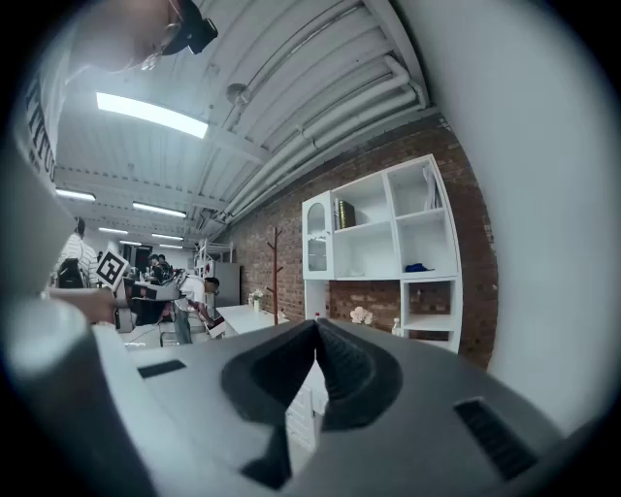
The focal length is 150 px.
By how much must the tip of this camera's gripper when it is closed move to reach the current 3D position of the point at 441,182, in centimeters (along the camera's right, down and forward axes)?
(65.8, -38.7, 46.3)

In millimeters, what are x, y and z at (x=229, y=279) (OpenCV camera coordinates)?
(-1633, 612, 2576)

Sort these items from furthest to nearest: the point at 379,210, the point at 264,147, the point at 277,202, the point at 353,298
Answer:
the point at 277,202
the point at 264,147
the point at 353,298
the point at 379,210

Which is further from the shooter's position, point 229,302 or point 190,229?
point 190,229

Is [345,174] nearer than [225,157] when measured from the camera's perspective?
Yes

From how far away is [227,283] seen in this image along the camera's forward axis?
252.8 cm

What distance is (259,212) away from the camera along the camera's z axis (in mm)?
2563

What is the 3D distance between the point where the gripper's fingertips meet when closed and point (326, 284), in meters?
1.313

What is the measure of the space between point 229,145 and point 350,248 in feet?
5.885

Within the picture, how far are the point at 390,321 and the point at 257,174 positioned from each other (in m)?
2.136

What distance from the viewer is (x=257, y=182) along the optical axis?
6.106 ft

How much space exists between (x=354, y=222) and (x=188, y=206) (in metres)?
3.914

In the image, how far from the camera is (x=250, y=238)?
105.82 inches

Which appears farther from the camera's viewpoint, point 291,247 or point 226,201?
point 226,201

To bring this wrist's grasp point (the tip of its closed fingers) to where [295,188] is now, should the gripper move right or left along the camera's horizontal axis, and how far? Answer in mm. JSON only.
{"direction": "left", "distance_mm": 245}

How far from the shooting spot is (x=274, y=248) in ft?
4.281

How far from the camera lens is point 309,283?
3.776 ft

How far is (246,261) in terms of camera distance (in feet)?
8.837

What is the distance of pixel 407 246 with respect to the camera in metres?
0.876

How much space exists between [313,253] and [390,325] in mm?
790

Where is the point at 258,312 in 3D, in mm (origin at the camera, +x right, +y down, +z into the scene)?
(-814, 950, 1979)

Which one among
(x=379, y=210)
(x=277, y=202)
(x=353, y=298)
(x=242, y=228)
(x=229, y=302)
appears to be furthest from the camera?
(x=242, y=228)

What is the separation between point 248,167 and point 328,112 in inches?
59.23

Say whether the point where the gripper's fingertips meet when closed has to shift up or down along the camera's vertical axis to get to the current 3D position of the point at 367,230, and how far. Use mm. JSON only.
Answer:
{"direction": "up", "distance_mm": 166}

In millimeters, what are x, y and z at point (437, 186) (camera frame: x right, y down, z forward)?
(648, -320, 607)

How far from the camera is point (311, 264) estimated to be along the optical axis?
1096 millimetres

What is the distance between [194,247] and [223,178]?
297.1 centimetres
